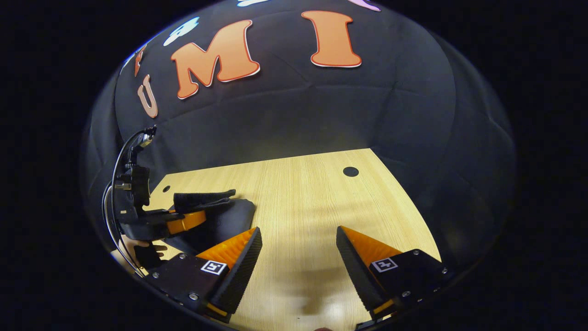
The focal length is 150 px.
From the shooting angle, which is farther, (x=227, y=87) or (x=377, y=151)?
(x=377, y=151)

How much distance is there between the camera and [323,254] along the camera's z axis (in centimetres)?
26.3

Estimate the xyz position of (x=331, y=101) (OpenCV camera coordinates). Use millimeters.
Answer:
(124, -256, 433)

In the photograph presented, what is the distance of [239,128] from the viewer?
0.508 m

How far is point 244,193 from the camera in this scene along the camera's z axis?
17.91 inches

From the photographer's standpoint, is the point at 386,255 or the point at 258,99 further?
the point at 258,99

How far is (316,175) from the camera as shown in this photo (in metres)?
0.484

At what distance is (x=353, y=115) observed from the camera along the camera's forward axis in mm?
464

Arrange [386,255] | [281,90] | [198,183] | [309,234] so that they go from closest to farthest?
[386,255], [309,234], [281,90], [198,183]

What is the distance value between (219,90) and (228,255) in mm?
534

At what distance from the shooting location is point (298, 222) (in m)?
0.345

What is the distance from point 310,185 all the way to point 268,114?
307 millimetres

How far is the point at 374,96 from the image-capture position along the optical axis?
40.1 centimetres

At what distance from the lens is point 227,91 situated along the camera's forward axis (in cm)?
39.8

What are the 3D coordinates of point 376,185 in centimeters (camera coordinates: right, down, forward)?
(25.2, 5.5, 40.3)

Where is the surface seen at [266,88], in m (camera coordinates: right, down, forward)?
(-0.091, -0.293, 0.401)

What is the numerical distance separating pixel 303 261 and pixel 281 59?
60.5cm

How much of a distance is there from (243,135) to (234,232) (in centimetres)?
39.8

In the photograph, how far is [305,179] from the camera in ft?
1.554

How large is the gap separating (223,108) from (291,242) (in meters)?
0.528

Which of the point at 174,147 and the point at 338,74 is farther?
the point at 174,147

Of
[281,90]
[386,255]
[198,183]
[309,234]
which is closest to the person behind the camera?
[386,255]

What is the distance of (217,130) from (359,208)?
1.912 ft
